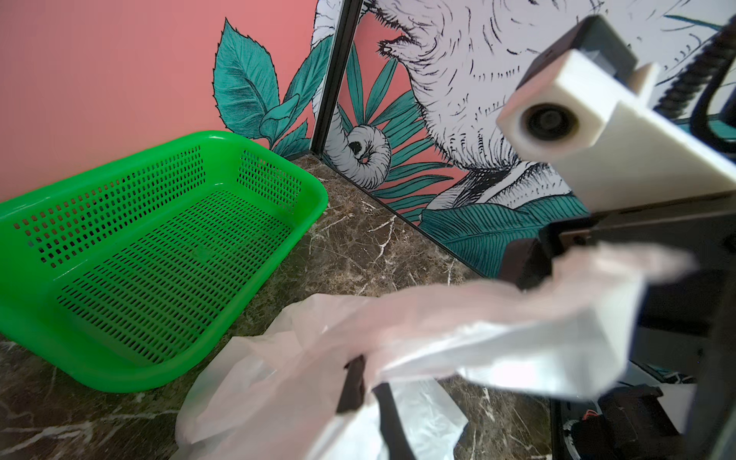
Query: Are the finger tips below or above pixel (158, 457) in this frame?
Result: The finger tips appear above pixel (158, 457) in the frame.
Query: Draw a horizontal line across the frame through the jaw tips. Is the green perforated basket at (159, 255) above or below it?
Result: In the frame, the green perforated basket at (159, 255) is above the jaw tips.
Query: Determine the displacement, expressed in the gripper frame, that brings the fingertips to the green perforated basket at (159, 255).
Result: It's 30.2 cm left, 12.6 cm down and 26.2 cm forward.
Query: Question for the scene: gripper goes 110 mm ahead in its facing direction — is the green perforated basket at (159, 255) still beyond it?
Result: Yes.
